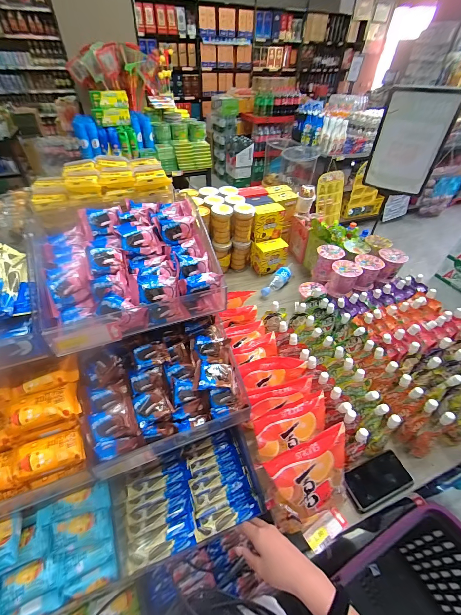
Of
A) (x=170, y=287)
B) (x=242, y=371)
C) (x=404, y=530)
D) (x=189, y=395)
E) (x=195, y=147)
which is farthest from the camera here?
(x=195, y=147)

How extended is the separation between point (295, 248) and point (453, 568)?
4.120 ft

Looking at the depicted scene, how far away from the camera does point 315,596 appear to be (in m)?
0.38

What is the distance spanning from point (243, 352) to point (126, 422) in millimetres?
313

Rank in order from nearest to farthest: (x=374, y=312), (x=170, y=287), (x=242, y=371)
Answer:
(x=170, y=287) → (x=242, y=371) → (x=374, y=312)

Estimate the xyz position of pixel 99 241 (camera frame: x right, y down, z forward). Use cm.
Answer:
(-25.9, -13.1, 52.4)

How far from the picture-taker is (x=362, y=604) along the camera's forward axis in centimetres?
100.4

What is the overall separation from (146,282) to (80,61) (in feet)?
8.13

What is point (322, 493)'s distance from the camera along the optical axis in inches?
20.17

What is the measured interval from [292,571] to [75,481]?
1.366 feet

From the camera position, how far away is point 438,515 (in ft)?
2.95

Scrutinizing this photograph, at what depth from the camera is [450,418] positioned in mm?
566

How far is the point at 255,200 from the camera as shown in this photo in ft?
3.66

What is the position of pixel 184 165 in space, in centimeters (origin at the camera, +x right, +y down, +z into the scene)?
(-35.7, -110.4, 205.1)

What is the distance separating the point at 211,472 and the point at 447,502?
1360mm

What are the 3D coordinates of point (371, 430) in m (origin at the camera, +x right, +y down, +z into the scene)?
(0.334, 0.290, 0.636)

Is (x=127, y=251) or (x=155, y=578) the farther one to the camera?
(x=155, y=578)

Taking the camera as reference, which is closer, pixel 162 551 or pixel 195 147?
pixel 162 551

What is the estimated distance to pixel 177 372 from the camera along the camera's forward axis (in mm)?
517

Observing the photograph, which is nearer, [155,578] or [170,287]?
[170,287]

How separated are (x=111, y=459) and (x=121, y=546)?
0.877 ft

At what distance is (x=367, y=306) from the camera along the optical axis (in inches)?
34.08

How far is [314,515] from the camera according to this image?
0.53 metres
